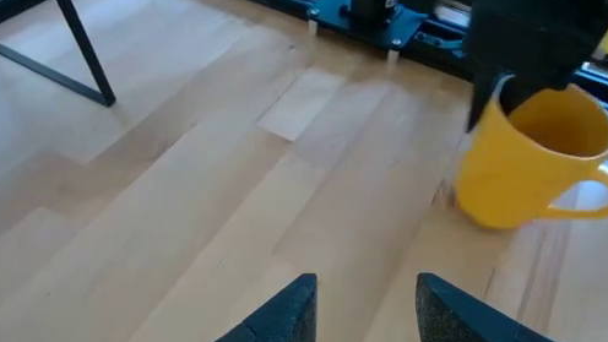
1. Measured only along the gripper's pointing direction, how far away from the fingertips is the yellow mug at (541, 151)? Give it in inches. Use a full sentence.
In the pointing direction, the distance still to close between the jaws and the yellow mug at (541, 151) is 6.6in.
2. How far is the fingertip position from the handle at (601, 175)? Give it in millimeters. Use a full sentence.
The gap from the gripper tips to the handle at (601, 175) is around 274mm.
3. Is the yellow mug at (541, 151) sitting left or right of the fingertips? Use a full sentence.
Aligning the TCP with the yellow mug at (541, 151) requires a shift to the right.
